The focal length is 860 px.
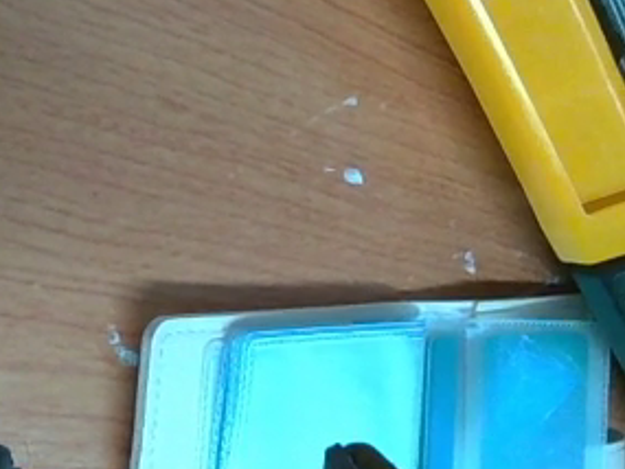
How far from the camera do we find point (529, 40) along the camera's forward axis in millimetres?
195

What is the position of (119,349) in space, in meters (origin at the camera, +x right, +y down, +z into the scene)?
(-0.040, 0.024, 0.178)

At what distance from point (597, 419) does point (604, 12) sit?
112 mm

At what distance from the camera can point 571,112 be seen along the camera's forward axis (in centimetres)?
20.5

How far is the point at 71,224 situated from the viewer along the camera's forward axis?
168mm

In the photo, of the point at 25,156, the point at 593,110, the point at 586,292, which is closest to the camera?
the point at 25,156

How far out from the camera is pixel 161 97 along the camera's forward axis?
0.18m

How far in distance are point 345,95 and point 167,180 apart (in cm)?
5.4

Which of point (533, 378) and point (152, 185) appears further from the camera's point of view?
point (533, 378)

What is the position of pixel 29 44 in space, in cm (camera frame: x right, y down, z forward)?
(-5.5, -3.7, 16.0)

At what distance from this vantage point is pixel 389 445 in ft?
0.72

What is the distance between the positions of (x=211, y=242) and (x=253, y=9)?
5.4 centimetres

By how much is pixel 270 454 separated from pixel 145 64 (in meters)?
0.09

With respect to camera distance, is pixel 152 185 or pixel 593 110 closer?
pixel 152 185

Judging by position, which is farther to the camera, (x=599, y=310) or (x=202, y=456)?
(x=599, y=310)

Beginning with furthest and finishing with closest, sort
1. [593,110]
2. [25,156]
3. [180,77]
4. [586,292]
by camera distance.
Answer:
1. [586,292]
2. [593,110]
3. [180,77]
4. [25,156]

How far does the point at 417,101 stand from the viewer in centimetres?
22.8

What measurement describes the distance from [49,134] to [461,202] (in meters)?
0.12

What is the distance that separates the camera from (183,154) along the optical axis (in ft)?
0.60

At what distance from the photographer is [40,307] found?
0.17 m

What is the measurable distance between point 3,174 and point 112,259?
0.03 metres

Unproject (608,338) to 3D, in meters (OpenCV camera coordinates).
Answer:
(0.077, 0.027, 0.248)

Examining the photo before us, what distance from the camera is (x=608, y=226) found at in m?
0.22
